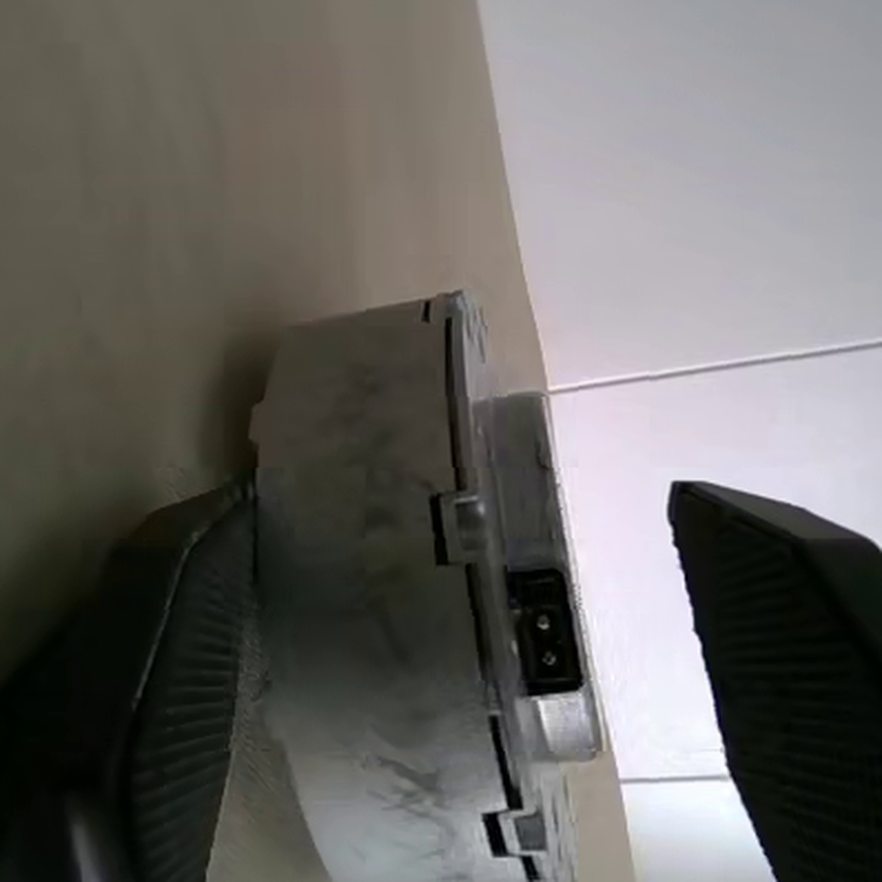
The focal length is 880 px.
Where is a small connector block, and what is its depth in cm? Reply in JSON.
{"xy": [541, 643], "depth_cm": 10.6}
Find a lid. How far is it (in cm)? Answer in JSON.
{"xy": [342, 630], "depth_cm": 10.2}
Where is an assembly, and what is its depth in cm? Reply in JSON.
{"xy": [402, 654], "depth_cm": 10.0}
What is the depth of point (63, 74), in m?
0.09
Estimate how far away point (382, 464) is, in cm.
10.5
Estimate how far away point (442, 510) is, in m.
0.10
